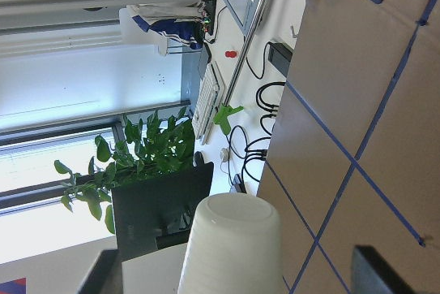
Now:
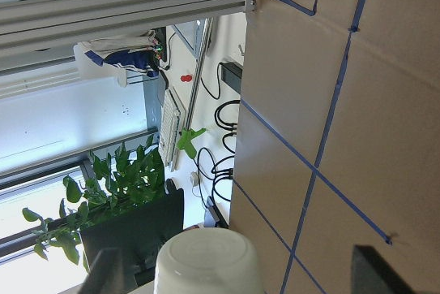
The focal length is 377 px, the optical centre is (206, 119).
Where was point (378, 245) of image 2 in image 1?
[408, 245]
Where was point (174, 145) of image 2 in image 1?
[209, 119]
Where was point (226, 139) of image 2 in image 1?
[264, 120]
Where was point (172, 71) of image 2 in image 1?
[216, 46]
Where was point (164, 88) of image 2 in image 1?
[207, 61]
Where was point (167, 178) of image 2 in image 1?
[196, 150]
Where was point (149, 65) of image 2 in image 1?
[193, 37]
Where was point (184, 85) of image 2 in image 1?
[227, 61]
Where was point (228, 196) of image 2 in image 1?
[258, 177]
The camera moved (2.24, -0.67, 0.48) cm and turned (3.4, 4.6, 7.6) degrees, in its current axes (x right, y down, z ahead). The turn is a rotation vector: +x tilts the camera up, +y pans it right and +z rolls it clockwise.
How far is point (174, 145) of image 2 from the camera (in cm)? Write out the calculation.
Same point in image 1: (209, 119)
Lens distortion: small
Corrected for the turn = (209, 119) rotated by (-3.4, -4.6, -7.6) degrees = (180, 143)
Disparity in x = 180 - 174 = 6 px, too small to triangulate
Depth by eye ≈ 150.3 cm
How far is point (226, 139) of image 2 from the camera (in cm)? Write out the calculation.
Same point in image 1: (264, 120)
Lens distortion: small
Corrected for the turn = (264, 120) rotated by (-3.4, -4.6, -7.6) degrees = (235, 137)
Disparity in x = 235 - 226 = 9 px, too small to triangulate
Depth by eye ≈ 100.1 cm
